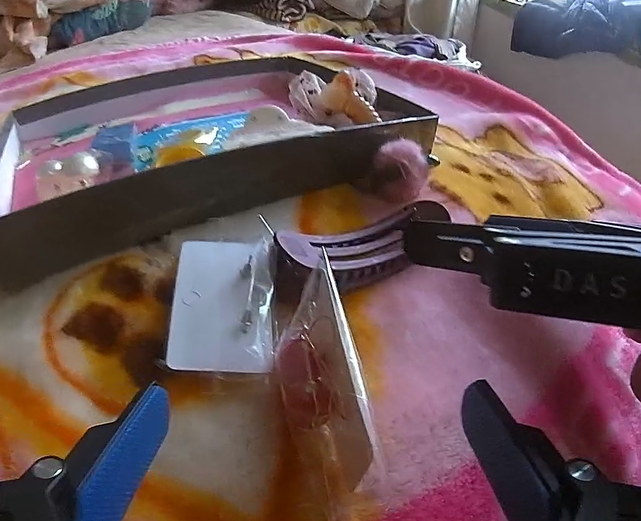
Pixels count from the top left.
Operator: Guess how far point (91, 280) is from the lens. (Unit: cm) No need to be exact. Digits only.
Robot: 16
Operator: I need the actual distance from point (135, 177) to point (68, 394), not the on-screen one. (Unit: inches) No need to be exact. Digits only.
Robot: 4
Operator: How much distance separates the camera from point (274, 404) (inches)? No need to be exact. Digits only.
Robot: 5
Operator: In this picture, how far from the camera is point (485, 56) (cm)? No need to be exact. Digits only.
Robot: 157
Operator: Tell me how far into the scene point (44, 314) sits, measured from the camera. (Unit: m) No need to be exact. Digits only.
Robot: 0.15
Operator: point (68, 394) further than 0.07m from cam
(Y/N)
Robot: Y.
